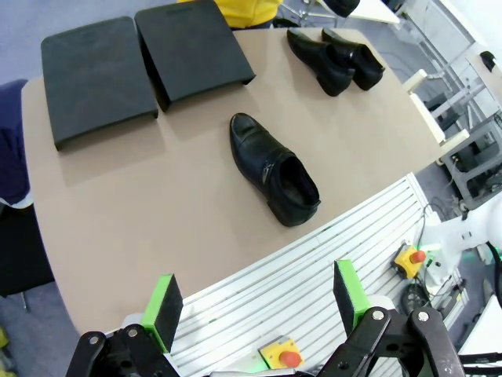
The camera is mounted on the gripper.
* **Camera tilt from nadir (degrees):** 28
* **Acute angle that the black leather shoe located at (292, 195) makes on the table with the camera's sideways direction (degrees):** 55
